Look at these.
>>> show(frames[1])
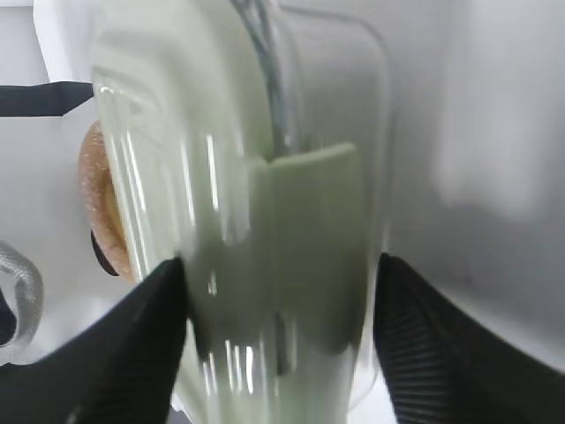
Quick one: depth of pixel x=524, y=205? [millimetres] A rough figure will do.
Around 93 mm
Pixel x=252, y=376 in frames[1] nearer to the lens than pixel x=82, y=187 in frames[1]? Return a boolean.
True
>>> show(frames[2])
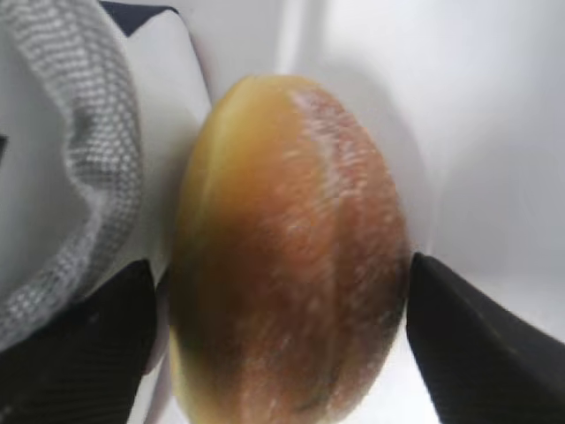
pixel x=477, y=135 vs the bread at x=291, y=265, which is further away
Pixel x=477, y=135
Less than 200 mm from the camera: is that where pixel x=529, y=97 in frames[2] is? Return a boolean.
True
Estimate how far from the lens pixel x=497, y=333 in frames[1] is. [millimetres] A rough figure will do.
Around 108 mm
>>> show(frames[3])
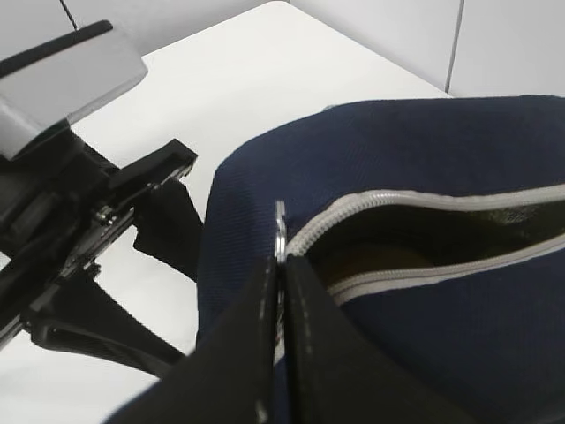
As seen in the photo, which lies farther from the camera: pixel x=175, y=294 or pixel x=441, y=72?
Pixel x=441, y=72
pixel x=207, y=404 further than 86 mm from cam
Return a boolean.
False
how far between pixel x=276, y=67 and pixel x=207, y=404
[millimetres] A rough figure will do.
Around 653 mm
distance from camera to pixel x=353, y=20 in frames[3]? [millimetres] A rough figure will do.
Around 667 mm
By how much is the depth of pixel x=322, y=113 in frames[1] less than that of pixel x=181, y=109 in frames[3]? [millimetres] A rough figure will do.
510 mm
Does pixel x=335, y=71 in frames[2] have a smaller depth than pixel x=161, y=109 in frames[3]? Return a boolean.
True
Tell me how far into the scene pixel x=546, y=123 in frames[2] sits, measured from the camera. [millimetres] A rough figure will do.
Around 125 mm
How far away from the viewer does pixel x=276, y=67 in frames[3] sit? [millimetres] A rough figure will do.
Around 672 mm
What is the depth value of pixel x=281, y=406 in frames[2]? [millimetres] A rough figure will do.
Around 99 mm
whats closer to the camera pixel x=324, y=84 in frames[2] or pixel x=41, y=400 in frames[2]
Pixel x=41, y=400 in frames[2]
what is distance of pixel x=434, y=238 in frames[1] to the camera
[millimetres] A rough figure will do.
Around 117 mm
